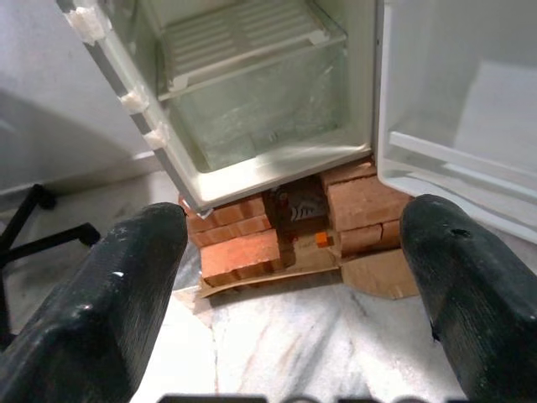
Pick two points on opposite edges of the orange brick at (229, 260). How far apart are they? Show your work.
True size: about 20.4 cm
Edge pixels: (202, 267), (278, 249)
Size in the image = sqrt((278 - 202)^2 + (267 - 249)^2) = 78 px
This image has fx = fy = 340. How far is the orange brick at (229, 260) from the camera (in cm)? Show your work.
Depth = focal length * true size / size in the image = 340 * 20.4 / 78 = 88.9 cm
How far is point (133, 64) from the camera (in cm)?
56.4
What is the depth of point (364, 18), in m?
0.575
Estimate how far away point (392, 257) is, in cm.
79.5
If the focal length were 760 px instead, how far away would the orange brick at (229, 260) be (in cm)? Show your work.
Depth = focal length * true size / size in the image = 760 * 20.4 / 78 = 198.8 cm
